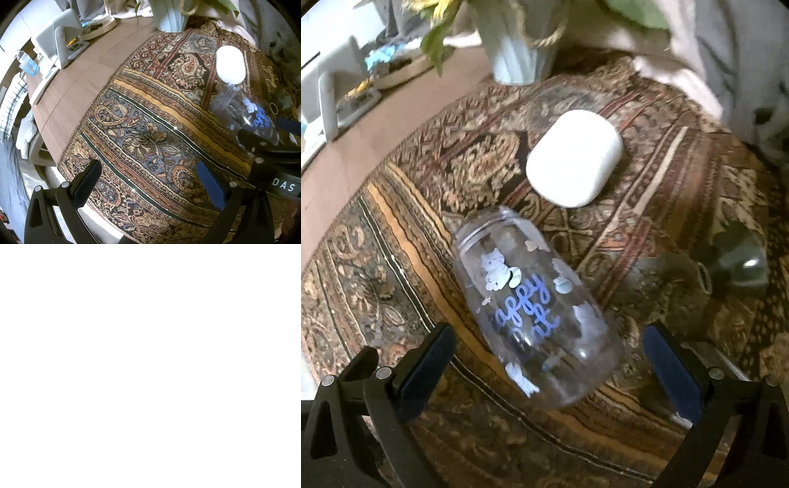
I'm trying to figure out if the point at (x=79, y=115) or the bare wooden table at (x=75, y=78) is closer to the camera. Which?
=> the point at (x=79, y=115)
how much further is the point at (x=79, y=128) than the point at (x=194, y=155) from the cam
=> 0.034 metres
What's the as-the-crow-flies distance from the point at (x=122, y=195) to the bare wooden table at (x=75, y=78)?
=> 0.297 metres
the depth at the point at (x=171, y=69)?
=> 0.213 metres
